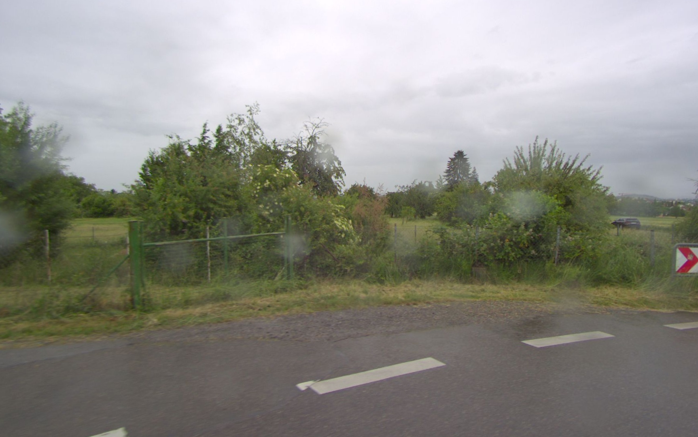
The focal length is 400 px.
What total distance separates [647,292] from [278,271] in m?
8.20

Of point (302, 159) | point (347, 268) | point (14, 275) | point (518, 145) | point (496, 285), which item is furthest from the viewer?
point (302, 159)

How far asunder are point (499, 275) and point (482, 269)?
1.81ft

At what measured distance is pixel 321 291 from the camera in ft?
25.0

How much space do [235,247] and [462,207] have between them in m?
29.9

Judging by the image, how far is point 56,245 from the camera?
1368cm

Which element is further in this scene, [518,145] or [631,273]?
[518,145]

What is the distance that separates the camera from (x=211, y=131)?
2224 centimetres

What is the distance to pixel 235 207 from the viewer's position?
1297 centimetres

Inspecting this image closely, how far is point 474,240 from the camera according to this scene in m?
9.79

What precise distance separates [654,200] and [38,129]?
18.1 meters

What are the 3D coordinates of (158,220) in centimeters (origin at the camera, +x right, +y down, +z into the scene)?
(-506, 5, 1041)

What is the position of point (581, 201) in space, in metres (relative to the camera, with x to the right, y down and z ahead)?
(10.69, -0.75, 18.71)

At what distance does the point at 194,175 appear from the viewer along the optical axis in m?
12.6

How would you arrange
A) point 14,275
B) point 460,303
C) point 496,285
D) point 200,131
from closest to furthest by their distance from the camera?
point 460,303 → point 496,285 → point 14,275 → point 200,131

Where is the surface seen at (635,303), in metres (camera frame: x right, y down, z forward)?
(5.55, 1.58, 7.88)

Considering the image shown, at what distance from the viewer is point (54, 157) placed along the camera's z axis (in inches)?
516

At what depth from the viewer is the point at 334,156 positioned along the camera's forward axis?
42768 mm

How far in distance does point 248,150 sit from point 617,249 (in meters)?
17.3

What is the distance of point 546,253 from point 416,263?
3148 millimetres

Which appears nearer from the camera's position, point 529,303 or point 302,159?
point 529,303

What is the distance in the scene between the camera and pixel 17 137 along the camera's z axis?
42.7 ft

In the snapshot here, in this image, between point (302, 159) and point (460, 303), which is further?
point (302, 159)
